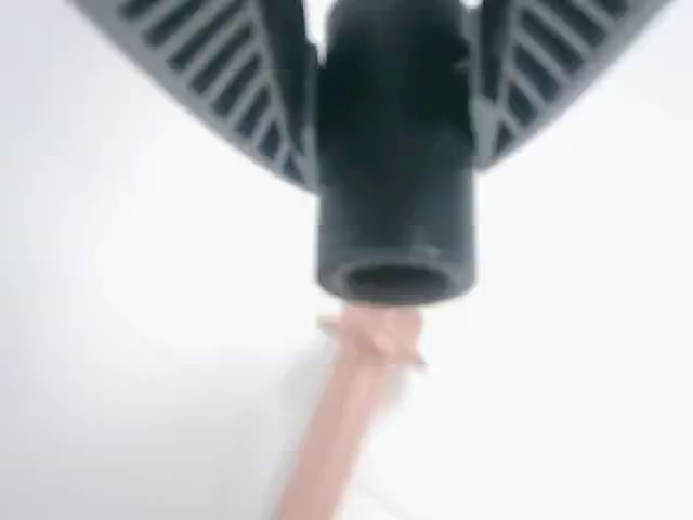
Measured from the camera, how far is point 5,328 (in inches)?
7.87

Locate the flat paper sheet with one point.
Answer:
[131,326]

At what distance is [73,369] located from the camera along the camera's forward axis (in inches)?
7.99

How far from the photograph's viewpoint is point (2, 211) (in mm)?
189

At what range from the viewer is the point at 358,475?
8.37 inches

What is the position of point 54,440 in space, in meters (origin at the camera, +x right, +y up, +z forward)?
(-0.131, -0.078, 0.211)

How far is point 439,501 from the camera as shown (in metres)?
0.21

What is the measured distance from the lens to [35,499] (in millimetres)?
218

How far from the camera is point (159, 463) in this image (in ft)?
0.69

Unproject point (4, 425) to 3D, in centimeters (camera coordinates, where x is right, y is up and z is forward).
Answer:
(-15.3, -7.1, 21.0)

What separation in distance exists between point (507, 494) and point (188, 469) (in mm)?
138

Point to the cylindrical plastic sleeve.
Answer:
(395,217)

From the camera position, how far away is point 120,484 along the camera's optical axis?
0.21m

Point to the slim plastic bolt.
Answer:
(347,424)
